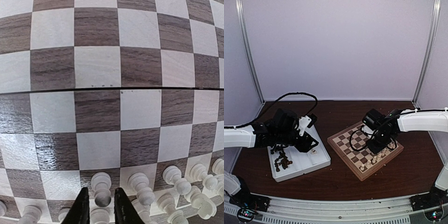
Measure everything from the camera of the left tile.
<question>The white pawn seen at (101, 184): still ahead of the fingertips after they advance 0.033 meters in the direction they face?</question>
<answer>No.</answer>
